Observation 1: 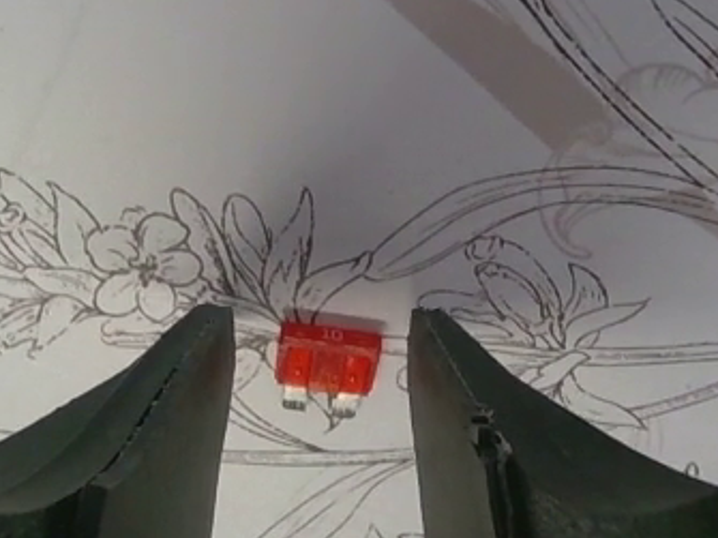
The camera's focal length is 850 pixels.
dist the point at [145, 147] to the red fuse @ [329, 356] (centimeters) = 5
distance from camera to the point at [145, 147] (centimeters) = 14
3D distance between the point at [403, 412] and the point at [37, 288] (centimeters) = 7
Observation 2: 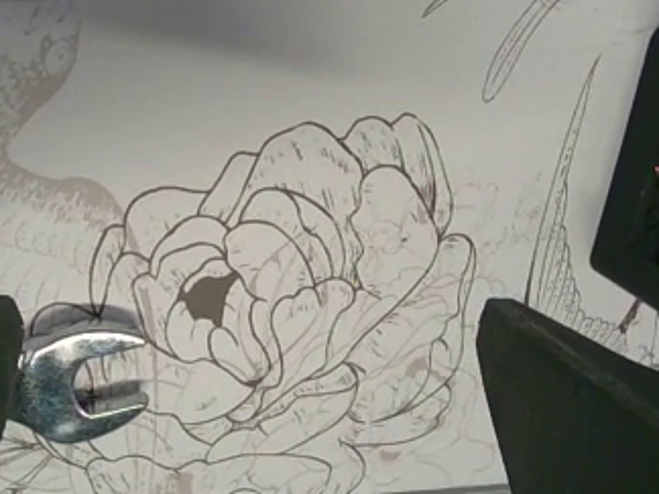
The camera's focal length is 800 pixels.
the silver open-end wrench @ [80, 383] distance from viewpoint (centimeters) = 20
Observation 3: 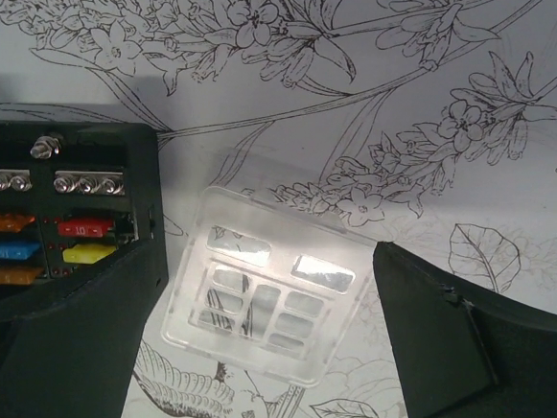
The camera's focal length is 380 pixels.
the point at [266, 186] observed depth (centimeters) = 18
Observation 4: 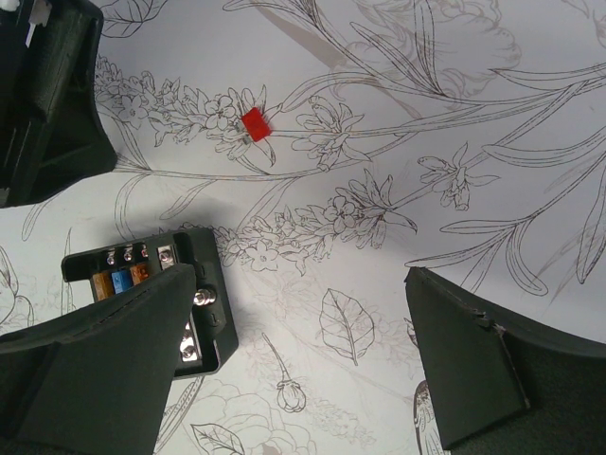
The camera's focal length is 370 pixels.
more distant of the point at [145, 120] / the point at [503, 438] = point at [145, 120]
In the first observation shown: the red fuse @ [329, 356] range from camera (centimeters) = 16
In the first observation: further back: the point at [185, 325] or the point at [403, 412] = point at [403, 412]
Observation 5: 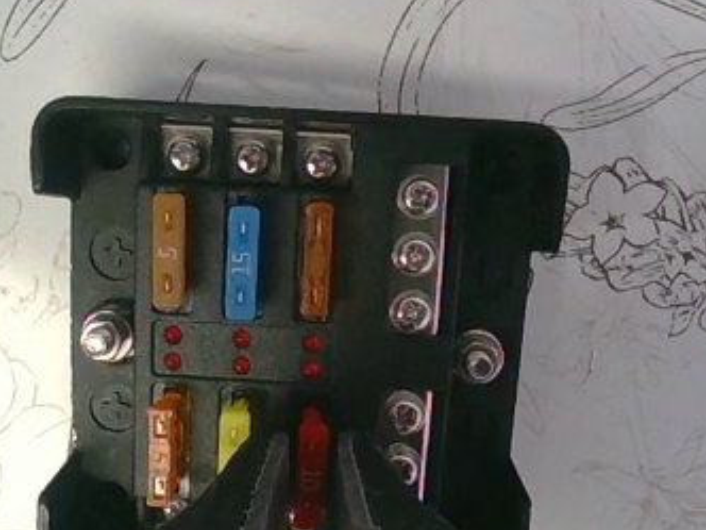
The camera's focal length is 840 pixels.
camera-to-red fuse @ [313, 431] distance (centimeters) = 15
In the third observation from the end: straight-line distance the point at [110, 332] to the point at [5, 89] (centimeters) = 13
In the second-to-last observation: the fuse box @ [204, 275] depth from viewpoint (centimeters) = 23
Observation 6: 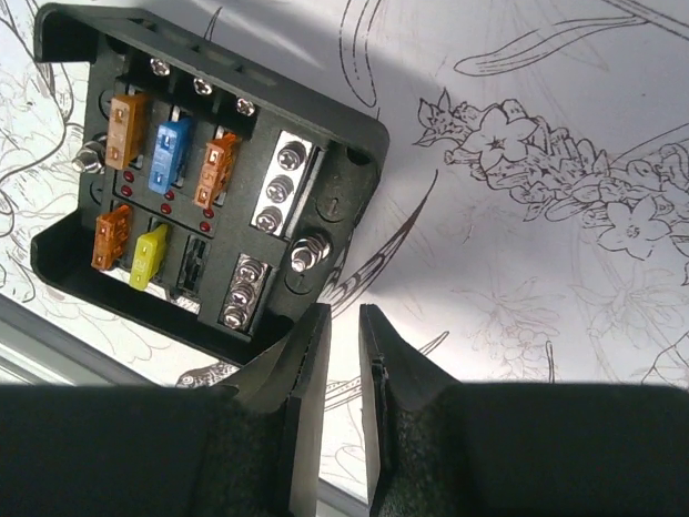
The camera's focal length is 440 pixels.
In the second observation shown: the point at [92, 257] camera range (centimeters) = 19
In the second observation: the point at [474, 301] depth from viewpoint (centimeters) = 26
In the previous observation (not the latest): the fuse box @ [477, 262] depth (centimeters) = 15
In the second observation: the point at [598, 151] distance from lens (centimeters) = 25
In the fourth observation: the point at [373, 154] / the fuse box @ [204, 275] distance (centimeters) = 13
